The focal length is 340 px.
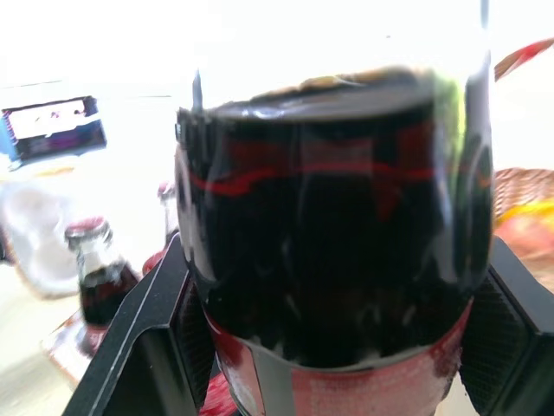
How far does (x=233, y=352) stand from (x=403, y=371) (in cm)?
3.0

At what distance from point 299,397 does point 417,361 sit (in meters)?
0.021

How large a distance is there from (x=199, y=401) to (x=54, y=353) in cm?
24.3

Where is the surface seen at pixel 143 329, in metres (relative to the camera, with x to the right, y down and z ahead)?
(-0.022, 0.021, 0.057)

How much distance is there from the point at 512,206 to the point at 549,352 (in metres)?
0.399

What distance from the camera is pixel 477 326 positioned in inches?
2.54

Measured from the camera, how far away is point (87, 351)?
250 millimetres

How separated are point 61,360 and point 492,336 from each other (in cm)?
28.0

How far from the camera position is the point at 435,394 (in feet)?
0.212

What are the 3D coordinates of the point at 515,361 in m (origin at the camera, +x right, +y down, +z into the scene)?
(0.042, 0.026, 0.058)

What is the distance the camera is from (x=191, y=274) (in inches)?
2.52

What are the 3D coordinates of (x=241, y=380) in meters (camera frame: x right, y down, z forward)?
(-0.006, 0.033, 0.064)

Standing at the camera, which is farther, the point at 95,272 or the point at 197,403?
the point at 95,272

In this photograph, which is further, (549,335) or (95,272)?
(95,272)

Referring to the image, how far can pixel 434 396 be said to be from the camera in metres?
0.065

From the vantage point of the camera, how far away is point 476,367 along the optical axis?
65mm

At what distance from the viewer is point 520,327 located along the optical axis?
0.186ft

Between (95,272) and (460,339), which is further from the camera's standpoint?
(95,272)

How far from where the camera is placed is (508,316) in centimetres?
5.9

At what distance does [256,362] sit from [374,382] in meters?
0.020

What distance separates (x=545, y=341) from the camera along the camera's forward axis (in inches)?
2.09
